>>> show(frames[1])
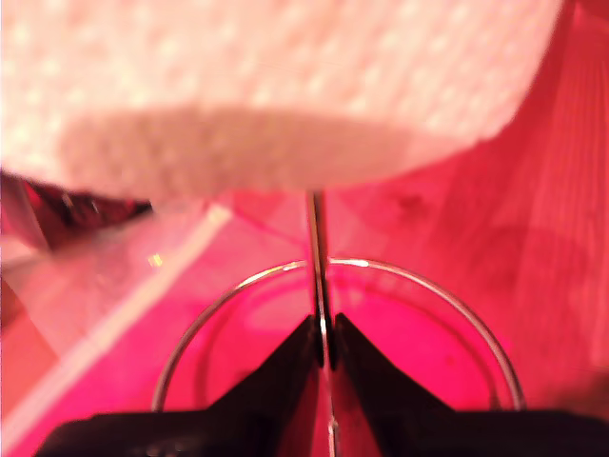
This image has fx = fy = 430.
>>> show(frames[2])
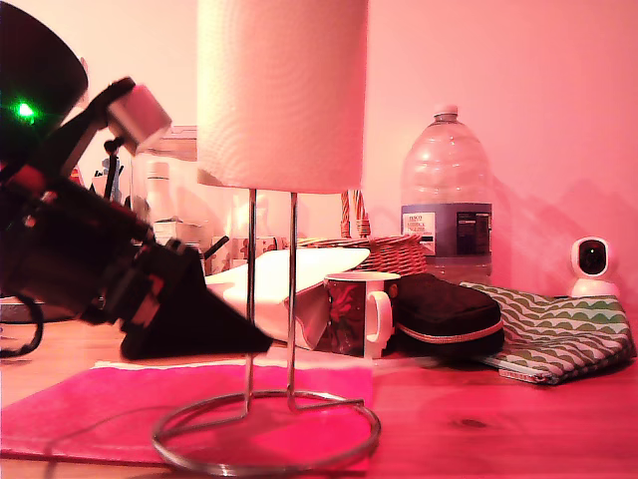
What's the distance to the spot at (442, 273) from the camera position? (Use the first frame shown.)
Around 21.9 cm.

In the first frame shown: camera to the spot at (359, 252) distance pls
Around 23.5 cm.

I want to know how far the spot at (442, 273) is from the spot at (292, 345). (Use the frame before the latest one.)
Around 13.1 cm.

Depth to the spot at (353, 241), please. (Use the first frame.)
Around 24.2 cm.

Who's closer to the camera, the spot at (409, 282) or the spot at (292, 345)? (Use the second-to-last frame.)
The spot at (292, 345).

